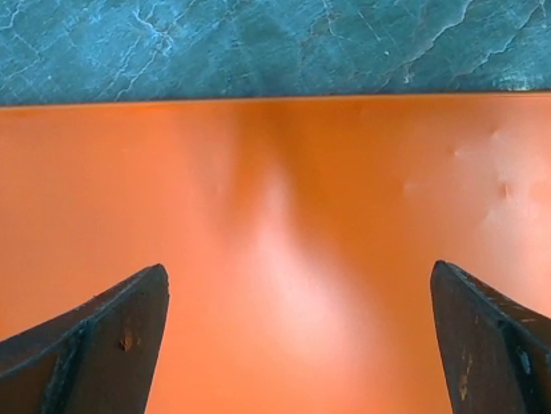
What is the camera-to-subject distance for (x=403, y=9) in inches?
8.58

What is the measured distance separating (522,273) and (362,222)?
3.10 inches

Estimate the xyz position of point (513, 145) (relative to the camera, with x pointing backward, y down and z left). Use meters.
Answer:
(-0.225, -0.027, -0.105)

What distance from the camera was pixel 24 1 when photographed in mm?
234

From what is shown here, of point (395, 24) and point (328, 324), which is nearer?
point (395, 24)

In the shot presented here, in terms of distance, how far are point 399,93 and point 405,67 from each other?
0.038ft

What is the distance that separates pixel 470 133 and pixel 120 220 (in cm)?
16.6

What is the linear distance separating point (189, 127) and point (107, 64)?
1.80 inches

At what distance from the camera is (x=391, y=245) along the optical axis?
24.1cm

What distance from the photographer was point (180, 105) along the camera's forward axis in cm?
23.6

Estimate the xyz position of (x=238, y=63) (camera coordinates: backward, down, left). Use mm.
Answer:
(-230, -63, 16)

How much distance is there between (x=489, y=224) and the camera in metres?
0.234

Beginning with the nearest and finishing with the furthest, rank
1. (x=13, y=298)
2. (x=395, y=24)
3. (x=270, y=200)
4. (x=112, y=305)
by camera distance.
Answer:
(x=112, y=305), (x=395, y=24), (x=270, y=200), (x=13, y=298)

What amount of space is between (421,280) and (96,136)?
0.542 ft

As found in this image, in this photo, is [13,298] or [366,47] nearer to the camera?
[366,47]

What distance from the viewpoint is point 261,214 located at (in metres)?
0.244

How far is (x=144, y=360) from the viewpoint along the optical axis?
12.8cm

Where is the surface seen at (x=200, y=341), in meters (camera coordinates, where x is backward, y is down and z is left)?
(-0.262, 0.067, 0.037)

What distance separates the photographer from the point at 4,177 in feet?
0.830

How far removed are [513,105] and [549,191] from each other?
4.2 cm

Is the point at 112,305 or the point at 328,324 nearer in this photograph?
the point at 112,305

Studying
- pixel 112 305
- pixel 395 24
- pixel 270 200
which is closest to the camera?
pixel 112 305

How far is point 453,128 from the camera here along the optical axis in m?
0.226
